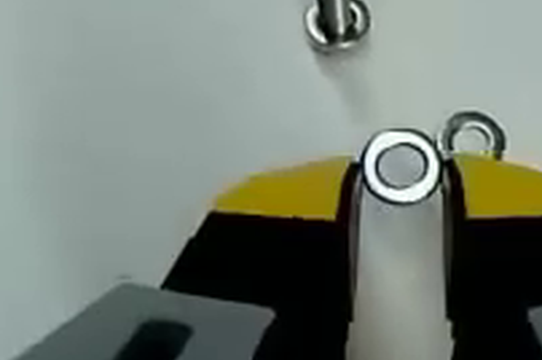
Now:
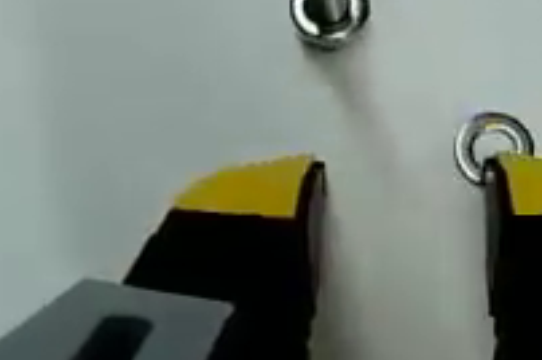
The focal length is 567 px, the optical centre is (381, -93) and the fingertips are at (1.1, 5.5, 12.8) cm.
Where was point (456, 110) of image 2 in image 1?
[441, 109]
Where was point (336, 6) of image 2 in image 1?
[343, 20]
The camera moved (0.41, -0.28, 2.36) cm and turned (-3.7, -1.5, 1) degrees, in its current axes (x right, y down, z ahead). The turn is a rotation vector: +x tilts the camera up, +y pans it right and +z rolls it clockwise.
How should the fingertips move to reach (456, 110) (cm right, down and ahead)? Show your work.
Match in image 1: (441, 109)
Lens distortion: large, but it mostly cancels out here
Without the rotation = (441, 109) rotated by (3.7, 1.5, -1) degrees = (458, 68)
Disparity in y = 68 - 110 = -42 px
Pixels from centre = 68 - (-93) = 161 px
Depth = (focal length · move down - pixels from centre · move ahead) / disparity = (567 · (-0.28) - 161 · 2.36) / (-42) = (-158.76 - 379.96) / (-42) = -538.72 / (-42) = 12.8 cm
Right of the camera ≈ 1.8 cm
Down from the camera ≈ 4.8 cm
From the fingertips = (right, down, depth) - fingertips = (1.8, 4.8, 12.8) - (1.1, 5.5, 12.8) = (0.7, -0.7, 0.0) cm
Between the fingers? yes
